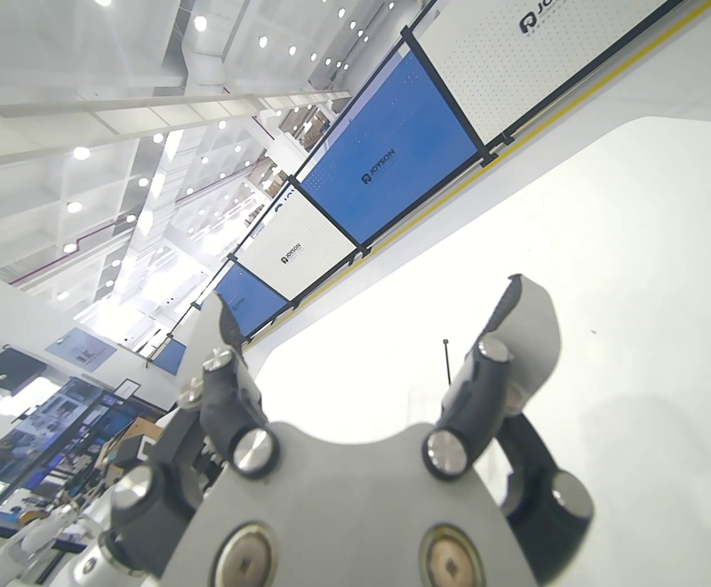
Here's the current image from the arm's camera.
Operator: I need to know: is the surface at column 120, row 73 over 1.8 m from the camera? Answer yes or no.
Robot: yes
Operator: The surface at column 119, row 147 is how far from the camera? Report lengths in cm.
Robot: 349.5 cm
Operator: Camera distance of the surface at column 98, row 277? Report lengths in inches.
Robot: 173.0 in
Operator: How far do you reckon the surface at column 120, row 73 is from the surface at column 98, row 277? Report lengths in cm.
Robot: 344.8 cm
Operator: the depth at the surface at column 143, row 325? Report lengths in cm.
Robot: 464.7 cm
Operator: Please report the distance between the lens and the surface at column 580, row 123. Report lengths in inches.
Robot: 47.2 in
